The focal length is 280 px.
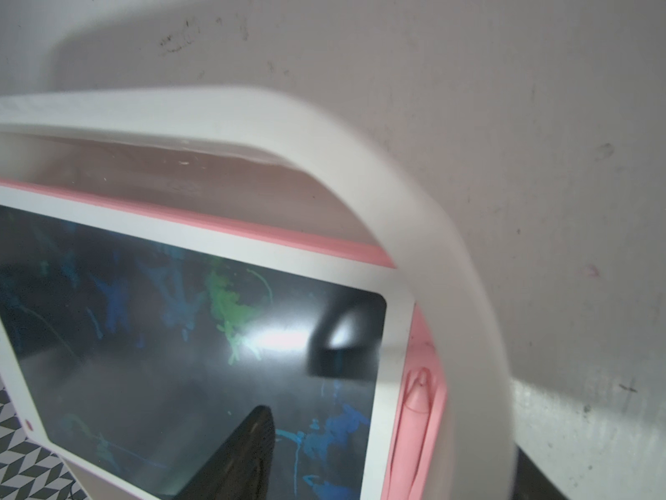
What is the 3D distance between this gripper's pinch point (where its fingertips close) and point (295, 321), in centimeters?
3.3

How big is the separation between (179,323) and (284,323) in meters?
0.048

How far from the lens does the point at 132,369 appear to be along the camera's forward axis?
0.429ft

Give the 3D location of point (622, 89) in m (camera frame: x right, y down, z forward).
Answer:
(0.076, -0.040, 0.074)

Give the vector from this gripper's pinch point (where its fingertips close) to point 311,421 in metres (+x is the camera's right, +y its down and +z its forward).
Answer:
(-0.009, 0.008, 0.011)

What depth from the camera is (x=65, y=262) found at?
0.124m

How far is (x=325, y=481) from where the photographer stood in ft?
0.360

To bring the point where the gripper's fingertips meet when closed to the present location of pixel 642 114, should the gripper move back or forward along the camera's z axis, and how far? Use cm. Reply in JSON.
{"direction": "back", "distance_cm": 2.1}

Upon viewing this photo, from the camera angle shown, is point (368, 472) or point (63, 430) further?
point (63, 430)

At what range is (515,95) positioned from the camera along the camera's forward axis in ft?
0.278

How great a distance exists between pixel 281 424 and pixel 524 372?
0.311 feet

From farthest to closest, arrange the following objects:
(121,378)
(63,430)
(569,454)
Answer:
1. (63,430)
2. (121,378)
3. (569,454)

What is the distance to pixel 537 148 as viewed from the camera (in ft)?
0.280

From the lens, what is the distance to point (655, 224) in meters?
0.076

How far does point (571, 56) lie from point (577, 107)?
13 millimetres

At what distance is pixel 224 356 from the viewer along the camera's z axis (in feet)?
0.363

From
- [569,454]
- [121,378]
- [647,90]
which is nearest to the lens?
[647,90]

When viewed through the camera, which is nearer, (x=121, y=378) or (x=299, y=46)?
(x=299, y=46)

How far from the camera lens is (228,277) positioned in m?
0.099

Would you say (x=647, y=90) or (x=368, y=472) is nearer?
(x=647, y=90)

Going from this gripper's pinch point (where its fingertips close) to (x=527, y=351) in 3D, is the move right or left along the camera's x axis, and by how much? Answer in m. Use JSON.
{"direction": "right", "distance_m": 0.069}

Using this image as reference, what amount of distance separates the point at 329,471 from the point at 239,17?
179 millimetres

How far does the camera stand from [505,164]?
3.54 inches

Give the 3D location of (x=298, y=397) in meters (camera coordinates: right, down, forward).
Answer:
(-0.013, 0.052, 0.104)

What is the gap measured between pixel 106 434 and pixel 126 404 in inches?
1.33

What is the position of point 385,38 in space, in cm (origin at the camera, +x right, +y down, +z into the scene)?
(1.8, -6.8, 9.8)

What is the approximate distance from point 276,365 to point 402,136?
0.091 metres
